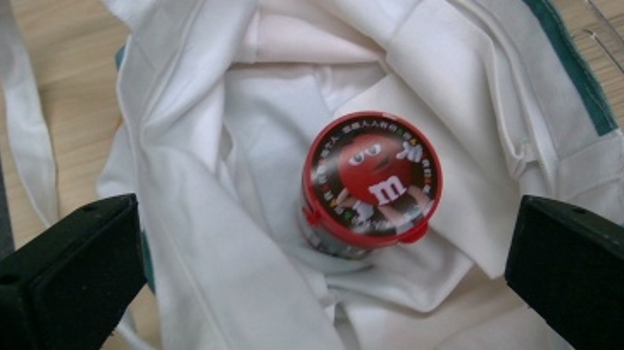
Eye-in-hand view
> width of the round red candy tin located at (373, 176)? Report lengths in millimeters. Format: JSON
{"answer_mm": 65}
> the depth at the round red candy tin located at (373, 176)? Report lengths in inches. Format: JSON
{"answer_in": 7}
